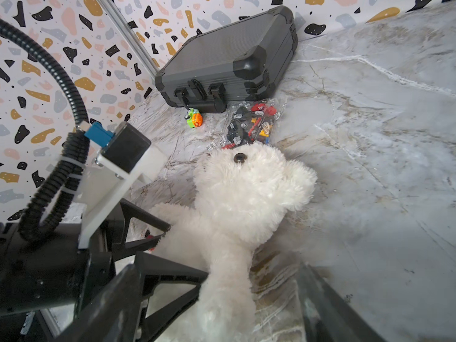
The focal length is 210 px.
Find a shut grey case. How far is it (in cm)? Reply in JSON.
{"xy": [226, 60], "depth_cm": 41.5}
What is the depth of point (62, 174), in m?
0.143
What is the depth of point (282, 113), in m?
0.378
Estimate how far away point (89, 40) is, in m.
0.711
